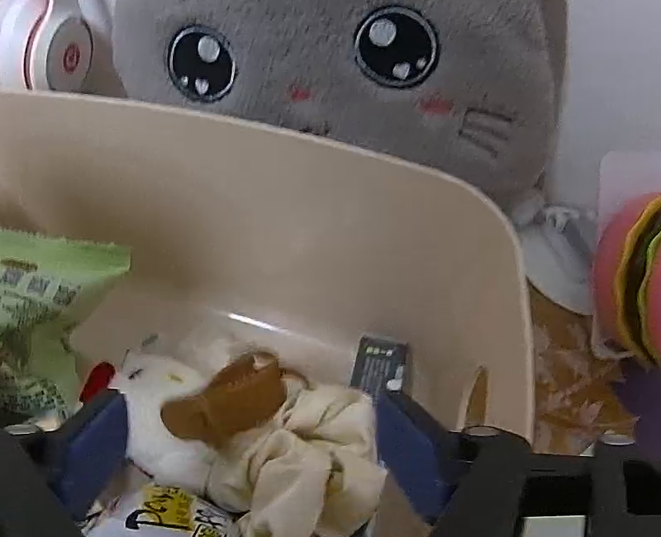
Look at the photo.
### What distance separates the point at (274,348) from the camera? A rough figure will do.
Roughly 31cm from the viewpoint.

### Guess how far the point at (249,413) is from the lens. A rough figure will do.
Estimated at 23cm.

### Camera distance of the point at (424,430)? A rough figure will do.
Around 10cm.

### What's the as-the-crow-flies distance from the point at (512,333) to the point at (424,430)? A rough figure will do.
roughly 10cm

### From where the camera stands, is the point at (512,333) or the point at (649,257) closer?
Going with the point at (512,333).

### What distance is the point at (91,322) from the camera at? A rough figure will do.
Close to 30cm.

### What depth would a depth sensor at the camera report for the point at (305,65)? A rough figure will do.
About 30cm from the camera.

